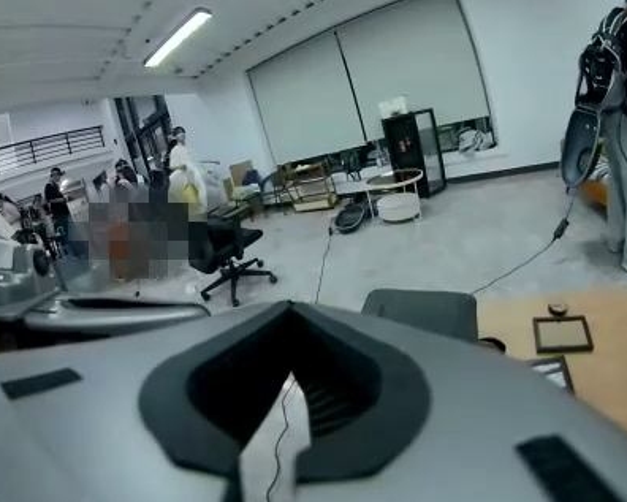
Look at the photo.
Question: Is the backpack at (423, 311) more than 0.3 metres from where the picture was taken? Answer yes or no.
Answer: yes

Question: Give me the direct distance from the spot at (320, 130) to the backpack at (423, 311). (in metres)
Answer: roughly 3.37 metres

Question: Would you say the spot at (271, 62) or the spot at (437, 146) is farther from the camera?
Answer: The spot at (271, 62) is further away.

Question: Identify the one closer to the camera: the spot at (246, 110) or the spot at (262, 257).
Answer: The closer one is the spot at (262, 257).

Question: distance from the spot at (246, 110) to the spot at (420, 265)? (in metres)
Answer: Straight line: 3.56 metres.

Question: Depth reading at the spot at (303, 154)? (in metres)
Answer: 3.62 metres, roughly.

Question: When you look at this picture and think about how far things are from the camera, which would you say is nearer, the spot at (320, 130) or the spot at (420, 265)?
Answer: The spot at (420, 265).

